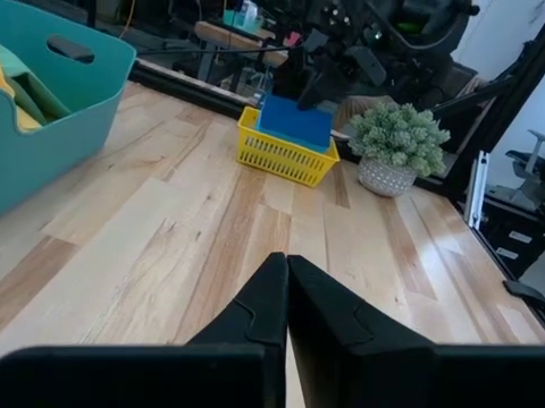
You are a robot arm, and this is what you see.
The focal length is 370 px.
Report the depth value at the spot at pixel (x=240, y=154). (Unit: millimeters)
563

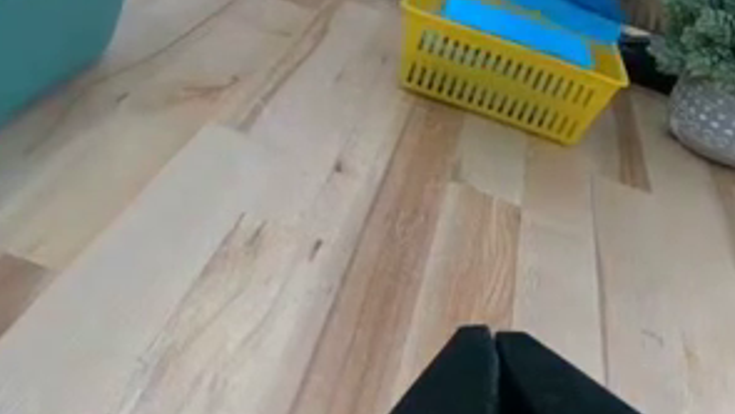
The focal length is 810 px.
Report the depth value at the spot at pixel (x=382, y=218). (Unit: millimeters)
422

